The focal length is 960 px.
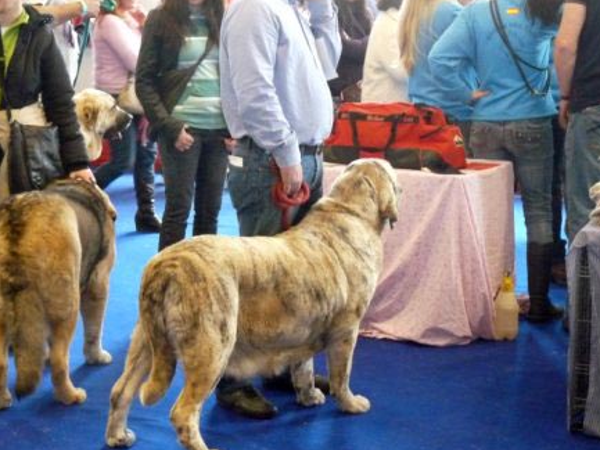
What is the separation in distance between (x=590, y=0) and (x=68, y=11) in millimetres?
2320

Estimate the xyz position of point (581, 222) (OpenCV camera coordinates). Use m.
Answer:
(1.16, -0.01, 3.96)

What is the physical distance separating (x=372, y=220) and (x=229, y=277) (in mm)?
753

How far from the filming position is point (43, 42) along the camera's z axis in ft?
12.1

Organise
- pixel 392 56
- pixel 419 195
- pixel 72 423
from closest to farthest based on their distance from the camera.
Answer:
pixel 72 423 < pixel 419 195 < pixel 392 56

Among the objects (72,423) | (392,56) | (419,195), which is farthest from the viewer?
(392,56)

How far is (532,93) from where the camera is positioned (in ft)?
13.7

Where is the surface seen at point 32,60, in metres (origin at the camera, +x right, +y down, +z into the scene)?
(-1.02, -0.63, 3.66)

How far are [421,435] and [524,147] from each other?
5.14 feet

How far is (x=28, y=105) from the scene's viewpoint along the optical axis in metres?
3.74

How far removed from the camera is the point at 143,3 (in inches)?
361

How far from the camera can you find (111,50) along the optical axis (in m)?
5.88

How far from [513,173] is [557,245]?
85 centimetres

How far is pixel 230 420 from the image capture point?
10.9 ft

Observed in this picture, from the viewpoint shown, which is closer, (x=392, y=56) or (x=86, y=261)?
(x=86, y=261)

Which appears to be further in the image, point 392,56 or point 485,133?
point 392,56

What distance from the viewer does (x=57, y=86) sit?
12.3 feet

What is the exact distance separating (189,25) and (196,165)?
0.63 metres

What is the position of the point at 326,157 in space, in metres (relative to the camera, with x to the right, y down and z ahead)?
(0.12, -0.30, 4.30)

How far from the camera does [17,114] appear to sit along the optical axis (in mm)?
3691

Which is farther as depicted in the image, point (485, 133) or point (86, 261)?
point (485, 133)

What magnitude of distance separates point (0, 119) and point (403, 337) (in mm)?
1878

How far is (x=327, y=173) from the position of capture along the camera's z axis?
416cm
